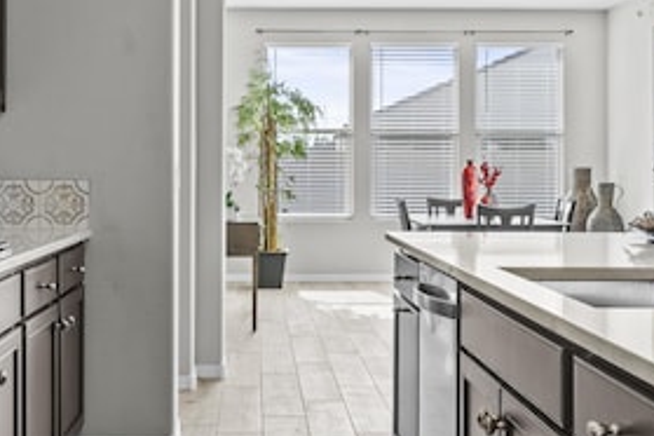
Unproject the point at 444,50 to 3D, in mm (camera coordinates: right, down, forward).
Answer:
(1159, -1668, 10151)

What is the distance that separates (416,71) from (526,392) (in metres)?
8.47

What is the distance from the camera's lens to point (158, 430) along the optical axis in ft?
13.0

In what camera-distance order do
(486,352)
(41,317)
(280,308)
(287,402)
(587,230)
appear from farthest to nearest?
1. (280,308)
2. (287,402)
3. (587,230)
4. (41,317)
5. (486,352)

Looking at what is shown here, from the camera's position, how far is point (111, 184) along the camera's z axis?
3956 millimetres

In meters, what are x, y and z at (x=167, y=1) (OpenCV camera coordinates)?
(-0.63, -0.85, 3.96)

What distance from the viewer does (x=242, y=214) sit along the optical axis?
1020cm

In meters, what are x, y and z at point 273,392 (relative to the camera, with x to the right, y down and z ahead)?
(-0.27, 0.87, 5.06)

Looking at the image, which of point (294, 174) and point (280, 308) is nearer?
point (280, 308)

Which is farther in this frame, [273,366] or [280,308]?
[280,308]

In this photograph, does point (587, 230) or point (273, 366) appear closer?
point (587, 230)

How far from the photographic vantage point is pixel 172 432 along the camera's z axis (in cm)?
395

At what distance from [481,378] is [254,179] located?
798 cm

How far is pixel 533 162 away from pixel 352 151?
72.1 inches

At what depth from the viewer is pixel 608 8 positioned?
33.2 ft

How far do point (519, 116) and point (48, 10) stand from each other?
704 cm

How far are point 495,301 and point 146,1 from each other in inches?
92.2

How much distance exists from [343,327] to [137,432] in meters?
3.33

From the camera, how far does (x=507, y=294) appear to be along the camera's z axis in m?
1.96

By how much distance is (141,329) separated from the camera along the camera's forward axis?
3.96 m

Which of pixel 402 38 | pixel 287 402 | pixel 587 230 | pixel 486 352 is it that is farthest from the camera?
pixel 402 38

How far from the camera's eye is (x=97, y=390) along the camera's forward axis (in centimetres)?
395

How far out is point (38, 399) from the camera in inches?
123
